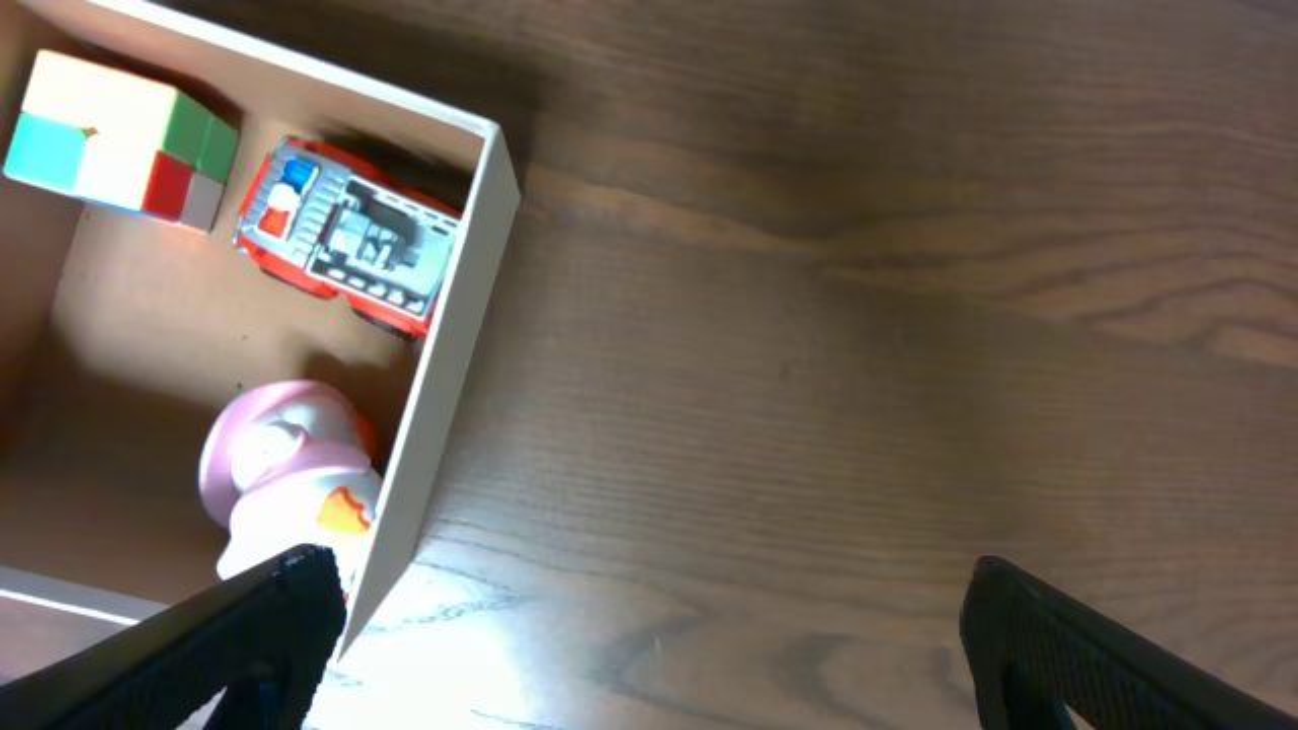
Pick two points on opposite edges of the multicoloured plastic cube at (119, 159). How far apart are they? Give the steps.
Physical size ≈ 4.9 cm
Edge pixels: (106, 204), (143, 77)
Size in the image = √((143 - 106)² + (204 - 77)²) = 132 px
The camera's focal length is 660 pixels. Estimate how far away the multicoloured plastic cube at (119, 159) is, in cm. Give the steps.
Distance from the camera = focal length · physical size / size in the image = 660 · 4.9 / 132 = 24.5 cm
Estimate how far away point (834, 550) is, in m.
0.334
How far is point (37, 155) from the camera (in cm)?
23.8
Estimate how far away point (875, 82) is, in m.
0.333
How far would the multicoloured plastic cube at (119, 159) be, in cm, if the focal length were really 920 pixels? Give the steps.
Distance from the camera = focal length · physical size / size in the image = 920 · 4.9 / 132 = 34.2 cm
